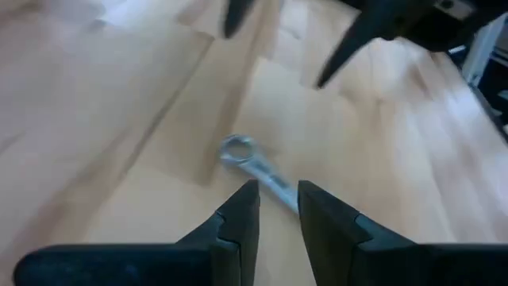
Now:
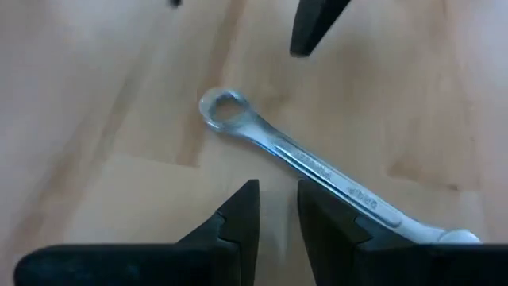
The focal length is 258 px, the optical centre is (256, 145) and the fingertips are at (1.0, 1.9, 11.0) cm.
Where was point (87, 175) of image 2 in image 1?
[115, 180]
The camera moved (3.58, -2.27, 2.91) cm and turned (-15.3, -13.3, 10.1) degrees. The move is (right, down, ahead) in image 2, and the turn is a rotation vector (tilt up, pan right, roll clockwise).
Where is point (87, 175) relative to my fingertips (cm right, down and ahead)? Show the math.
Same point in image 1: (115, 180)
Lens distortion: small
With the camera's turn undone = (115, 180) rotated by (15.3, 13.3, -10.1) degrees = (188, 128)
Parallax in x = 188 − 87 = 101 px
Pixels from centre = 188 − 256 = -68 px
Depth = (focal length × move right − pixels from centre × move ahead) / parallax = (258 × 3.58 − (-68) × 2.91) / 101 = (923.64 − (-197.88)) / 101 = 1121.52 / 101 = 11.1 cm
Right of the camera = (x − centre x) × depth / focal length = (87 − 256) × 11.1 / 258 = -7.3 cm
Down from the camera = (y − centre y) × depth / focal length = (175 − 145) × 11.1 / 258 = 1.3 cm
From the fingertips = (right, down, depth) − fingertips = (-7.3, 1.3, 11.1) − (1.0, 1.9, 11.0) = (-8.3, -0.6, 0.1) cm
Between the fingers? no
